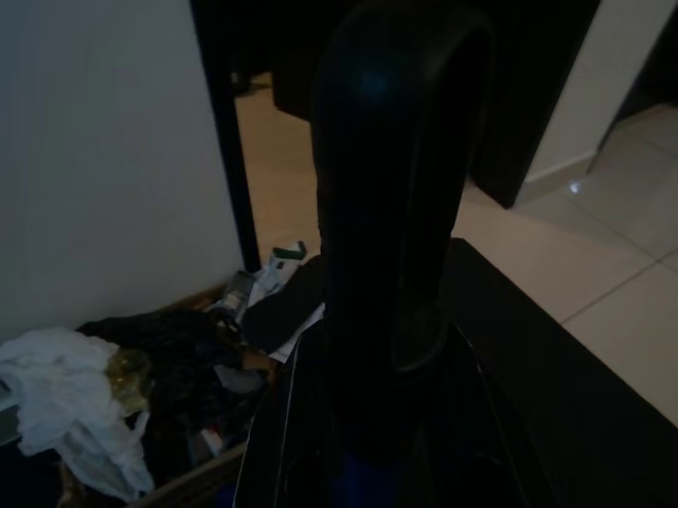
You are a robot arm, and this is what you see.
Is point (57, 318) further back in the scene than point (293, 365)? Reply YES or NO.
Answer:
YES
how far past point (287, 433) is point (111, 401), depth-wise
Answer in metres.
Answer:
0.499
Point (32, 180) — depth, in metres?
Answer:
0.486
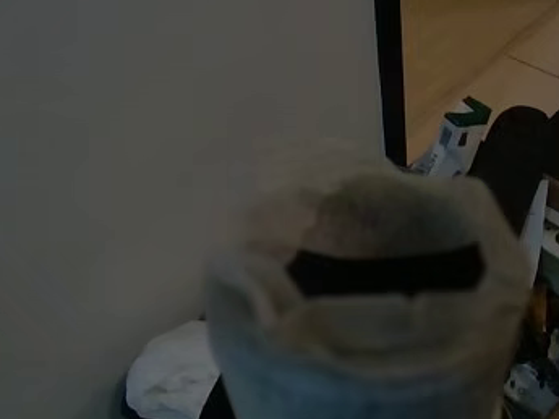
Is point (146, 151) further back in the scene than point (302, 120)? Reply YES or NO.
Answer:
NO
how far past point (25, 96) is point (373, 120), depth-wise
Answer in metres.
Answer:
0.286
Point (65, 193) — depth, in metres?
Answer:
0.444
